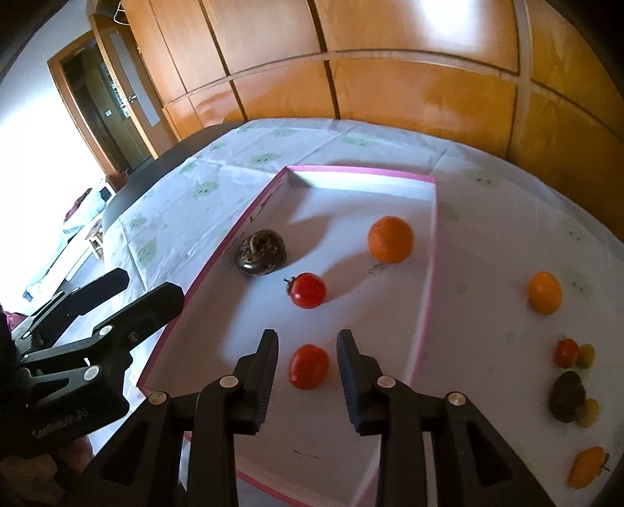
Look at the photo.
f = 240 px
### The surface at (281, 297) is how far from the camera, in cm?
20 cm

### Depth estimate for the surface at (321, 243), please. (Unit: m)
0.23 m

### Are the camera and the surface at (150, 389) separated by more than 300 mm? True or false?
false

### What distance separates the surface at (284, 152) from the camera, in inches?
15 in

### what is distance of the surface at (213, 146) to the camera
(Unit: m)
0.53 m

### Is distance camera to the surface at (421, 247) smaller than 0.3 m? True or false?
true

